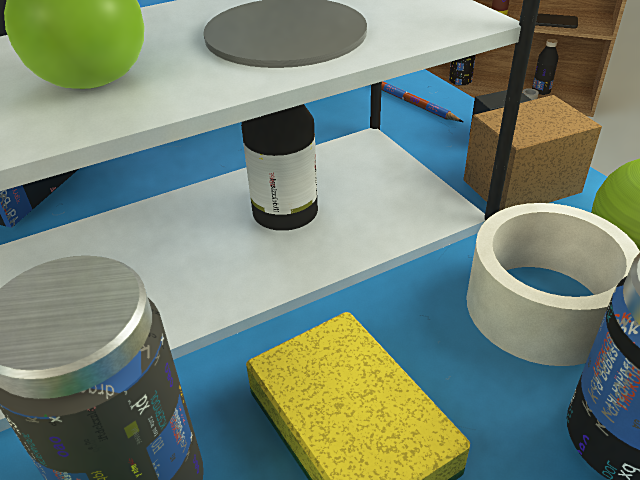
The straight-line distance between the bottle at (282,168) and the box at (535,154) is 18.1 cm.
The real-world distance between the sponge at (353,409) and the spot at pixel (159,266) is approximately 18.4 cm.
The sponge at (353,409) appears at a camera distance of 31.1 cm.
